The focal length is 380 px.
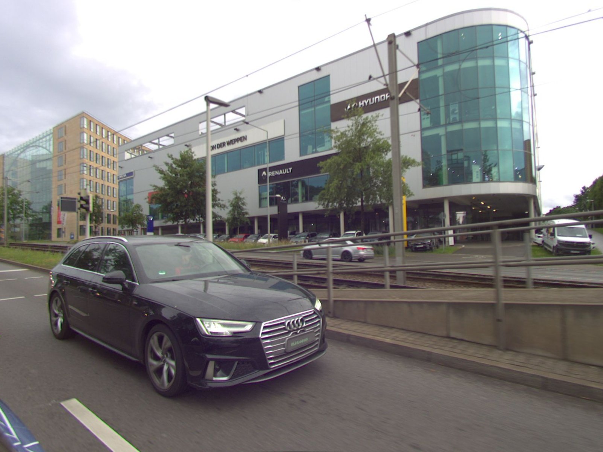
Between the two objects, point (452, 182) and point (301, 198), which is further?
point (301, 198)

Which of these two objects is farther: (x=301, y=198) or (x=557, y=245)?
(x=301, y=198)

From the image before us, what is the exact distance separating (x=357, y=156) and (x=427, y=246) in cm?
912

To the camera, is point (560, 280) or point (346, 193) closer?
point (560, 280)

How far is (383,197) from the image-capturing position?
2579 cm

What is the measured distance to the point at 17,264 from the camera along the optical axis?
16.2 meters

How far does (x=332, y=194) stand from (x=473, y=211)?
32.9 m

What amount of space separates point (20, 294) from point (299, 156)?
39.0m

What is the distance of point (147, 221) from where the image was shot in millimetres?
53856

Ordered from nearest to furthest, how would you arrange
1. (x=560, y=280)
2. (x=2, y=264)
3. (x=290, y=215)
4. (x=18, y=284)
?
(x=18, y=284) < (x=560, y=280) < (x=2, y=264) < (x=290, y=215)

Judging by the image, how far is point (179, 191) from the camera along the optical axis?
141 feet

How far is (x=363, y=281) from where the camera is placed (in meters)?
12.2

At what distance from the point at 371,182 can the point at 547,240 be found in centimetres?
1398

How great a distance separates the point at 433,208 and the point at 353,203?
1918cm

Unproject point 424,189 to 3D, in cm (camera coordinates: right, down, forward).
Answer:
(1186, -346, 3631)

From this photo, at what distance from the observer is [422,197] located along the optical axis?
119 feet

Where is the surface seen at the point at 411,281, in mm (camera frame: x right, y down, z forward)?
(3443, 1674, 11812)

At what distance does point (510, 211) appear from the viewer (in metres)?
57.4

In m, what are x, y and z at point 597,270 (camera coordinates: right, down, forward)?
(14.68, 2.15, 18.79)

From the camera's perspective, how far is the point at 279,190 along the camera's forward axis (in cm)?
5902

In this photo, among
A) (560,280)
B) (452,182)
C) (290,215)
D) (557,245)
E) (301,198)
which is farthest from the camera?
(301,198)

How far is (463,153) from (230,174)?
1259 inches

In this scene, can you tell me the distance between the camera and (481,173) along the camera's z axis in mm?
33774
